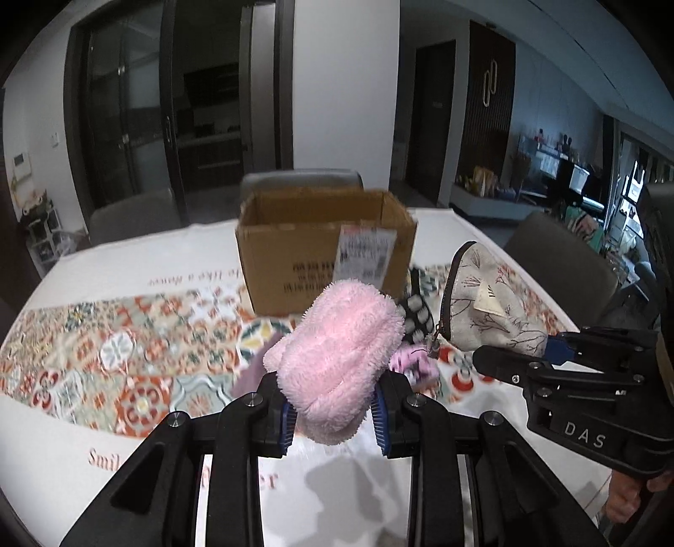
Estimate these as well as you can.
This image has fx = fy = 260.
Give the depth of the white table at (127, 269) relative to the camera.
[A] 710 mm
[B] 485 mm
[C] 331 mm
B
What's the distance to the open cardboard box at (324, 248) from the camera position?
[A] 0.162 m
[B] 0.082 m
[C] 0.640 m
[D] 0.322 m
D
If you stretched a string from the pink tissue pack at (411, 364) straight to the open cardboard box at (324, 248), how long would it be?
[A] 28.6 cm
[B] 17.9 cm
B
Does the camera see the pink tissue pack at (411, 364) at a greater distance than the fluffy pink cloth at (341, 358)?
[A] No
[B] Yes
B
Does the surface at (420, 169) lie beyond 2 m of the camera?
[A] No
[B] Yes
B
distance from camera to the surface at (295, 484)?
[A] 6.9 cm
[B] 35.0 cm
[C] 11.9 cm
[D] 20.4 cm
D
